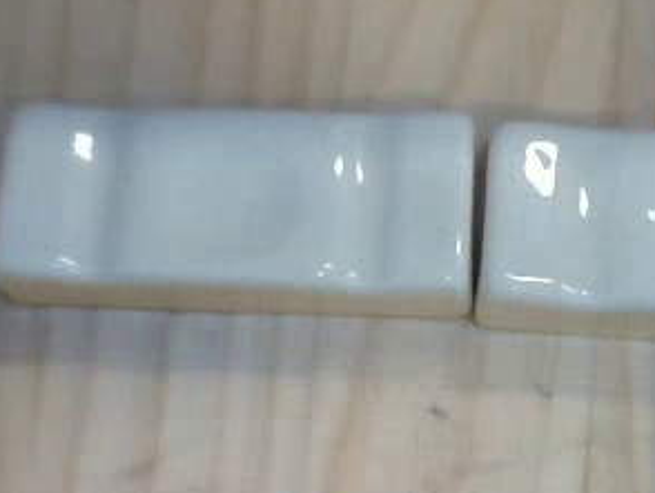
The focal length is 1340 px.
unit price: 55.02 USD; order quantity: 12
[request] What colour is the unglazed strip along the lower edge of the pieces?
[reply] The strip along the lower edge is tan.
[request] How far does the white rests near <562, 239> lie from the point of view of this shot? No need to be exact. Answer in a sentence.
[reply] The distance between the camera and the white rests near <562, 239> comes out to 28cm.
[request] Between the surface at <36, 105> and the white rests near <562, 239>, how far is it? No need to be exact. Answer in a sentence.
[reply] From the white rests near <562, 239> to the surface at <36, 105> it is 12cm.
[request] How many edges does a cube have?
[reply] A cube has 12 edges.
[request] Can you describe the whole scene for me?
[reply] Two glossy white blocks with rounded edges sit end to end with a narrow gap between them, on a surface that looks like light wood. The one on the right is cut off by the edge of the photo. Bright reflections show on their shiny tops.
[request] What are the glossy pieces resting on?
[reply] They are resting on a pale surface with a wood grain look.
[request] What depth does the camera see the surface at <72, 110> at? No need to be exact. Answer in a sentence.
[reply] The estimated depth of the surface at <72, 110> from the camera is 31cm.
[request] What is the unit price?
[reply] The unit price is 55.02 USD.
